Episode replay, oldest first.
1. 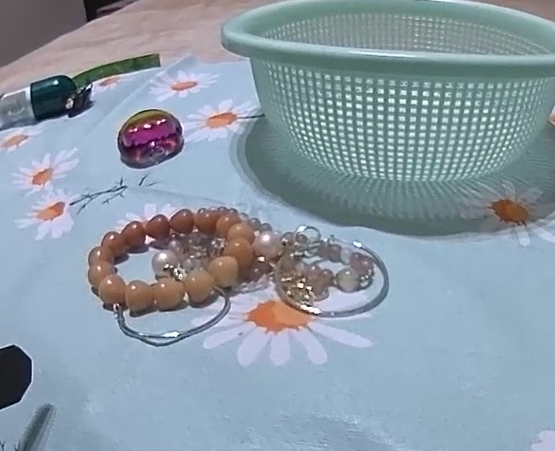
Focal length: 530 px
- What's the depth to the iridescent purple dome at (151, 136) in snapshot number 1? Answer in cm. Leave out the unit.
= 32.5
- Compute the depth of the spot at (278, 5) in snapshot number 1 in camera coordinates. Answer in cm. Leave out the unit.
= 33.8
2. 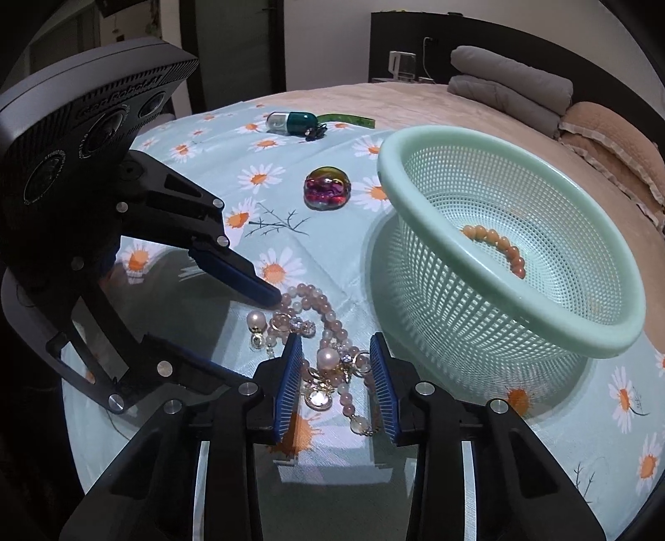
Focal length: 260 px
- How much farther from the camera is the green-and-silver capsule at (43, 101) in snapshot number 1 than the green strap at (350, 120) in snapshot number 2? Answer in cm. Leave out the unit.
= 9.0
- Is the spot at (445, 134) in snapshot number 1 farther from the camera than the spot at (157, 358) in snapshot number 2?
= yes
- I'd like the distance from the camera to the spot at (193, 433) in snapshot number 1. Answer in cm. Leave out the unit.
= 14.6
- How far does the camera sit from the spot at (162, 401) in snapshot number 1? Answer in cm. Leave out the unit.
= 15.9
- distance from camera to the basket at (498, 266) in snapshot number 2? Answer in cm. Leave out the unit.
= 7.0
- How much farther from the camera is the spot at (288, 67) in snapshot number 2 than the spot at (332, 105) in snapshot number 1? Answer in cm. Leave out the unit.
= 110.0
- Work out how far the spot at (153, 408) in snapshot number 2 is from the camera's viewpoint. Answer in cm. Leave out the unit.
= 10.4
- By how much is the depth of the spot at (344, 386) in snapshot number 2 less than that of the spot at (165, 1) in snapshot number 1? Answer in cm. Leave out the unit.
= 97.9
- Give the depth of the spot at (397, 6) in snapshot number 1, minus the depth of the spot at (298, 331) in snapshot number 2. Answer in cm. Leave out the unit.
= 21.9
